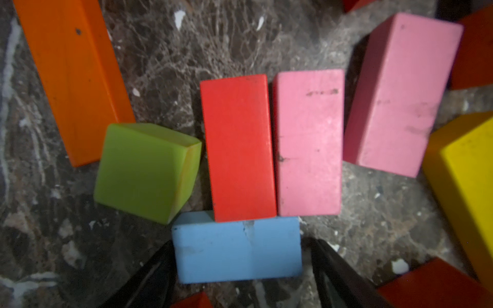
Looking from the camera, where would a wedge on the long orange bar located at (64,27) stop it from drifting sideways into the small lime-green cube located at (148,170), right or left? Right.
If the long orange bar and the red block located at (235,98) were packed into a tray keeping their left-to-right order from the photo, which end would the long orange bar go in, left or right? Left.
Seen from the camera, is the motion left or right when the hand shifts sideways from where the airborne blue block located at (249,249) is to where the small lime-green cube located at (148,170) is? Left.
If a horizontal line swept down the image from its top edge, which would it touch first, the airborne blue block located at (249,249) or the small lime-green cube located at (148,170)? The small lime-green cube.
